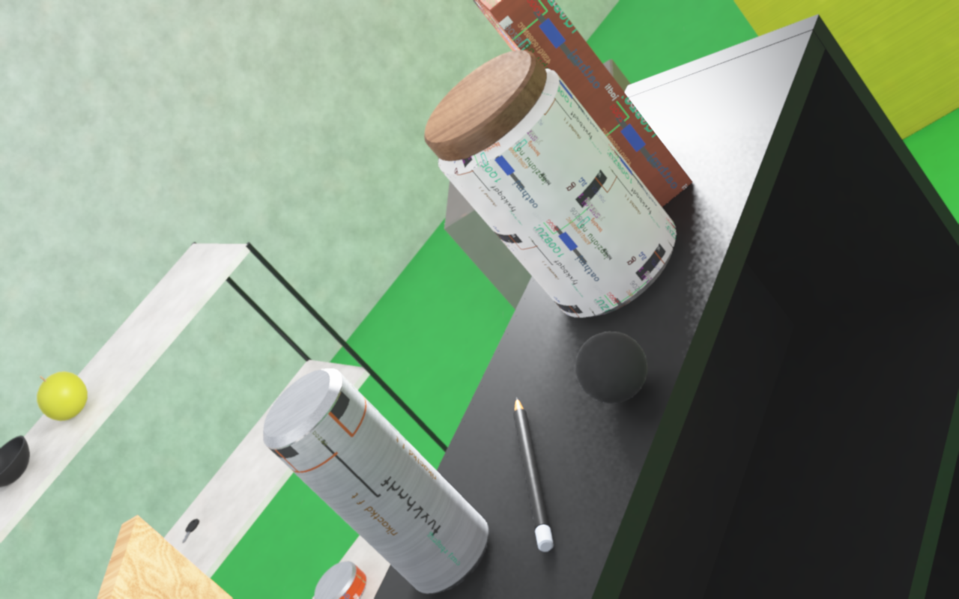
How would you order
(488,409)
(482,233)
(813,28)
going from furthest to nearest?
(482,233)
(813,28)
(488,409)

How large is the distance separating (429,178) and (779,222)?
3.503 metres

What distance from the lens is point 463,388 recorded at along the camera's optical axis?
3839 millimetres

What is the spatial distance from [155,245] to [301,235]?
446 mm

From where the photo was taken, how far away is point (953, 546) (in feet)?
4.292

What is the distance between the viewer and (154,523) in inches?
163.90

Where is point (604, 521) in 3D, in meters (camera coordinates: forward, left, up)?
(0.780, -0.064, -0.114)

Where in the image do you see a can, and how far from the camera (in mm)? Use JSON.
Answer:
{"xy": [375, 481], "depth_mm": 781}

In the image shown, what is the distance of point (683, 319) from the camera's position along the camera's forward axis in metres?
0.866

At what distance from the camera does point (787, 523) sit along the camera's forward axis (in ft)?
3.529

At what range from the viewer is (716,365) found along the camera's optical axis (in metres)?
1.145

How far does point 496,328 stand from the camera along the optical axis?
3956 mm

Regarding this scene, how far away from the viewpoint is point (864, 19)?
322.1 cm

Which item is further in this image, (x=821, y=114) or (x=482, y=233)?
(x=482, y=233)

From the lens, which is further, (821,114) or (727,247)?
(821,114)

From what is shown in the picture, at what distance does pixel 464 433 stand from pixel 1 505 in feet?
4.323

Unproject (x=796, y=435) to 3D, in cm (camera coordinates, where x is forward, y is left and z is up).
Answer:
(113.7, -23.7, -10.1)

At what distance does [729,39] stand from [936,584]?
3.174 metres
